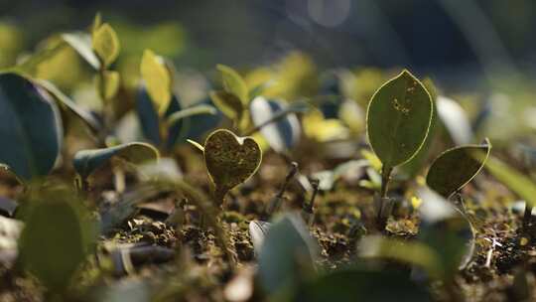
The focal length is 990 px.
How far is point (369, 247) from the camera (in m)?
0.21
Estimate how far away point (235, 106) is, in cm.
29.8
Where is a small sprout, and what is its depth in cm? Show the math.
Position in the image: (398, 126)
Edge pixels: (378, 227), (408, 73)
Apparent size = sqrt((408 - 378)^2 + (227 - 73)^2) = 157 px
Actual size ≈ 4.0 cm
Distance = focal length * actual size / apparent size = 990 * 4.0 / 157 = 25.2 cm
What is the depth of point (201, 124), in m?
0.32
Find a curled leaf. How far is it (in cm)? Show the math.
Position in the image: (106, 154)
Edge pixels: (72, 163), (156, 149)
Apparent size = sqrt((156 - 72)^2 + (163 - 149)^2) = 85 px
Actual size ≈ 2.1 cm
Distance = focal length * actual size / apparent size = 990 * 2.1 / 85 = 24.5 cm
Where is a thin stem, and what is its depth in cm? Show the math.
Position in the image: (383, 197)
Edge pixels: (380, 229), (386, 166)
Apparent size = sqrt((386 - 380)^2 + (229 - 166)^2) = 63 px
Actual size ≈ 1.7 cm
Distance = focal length * actual size / apparent size = 990 * 1.7 / 63 = 26.7 cm
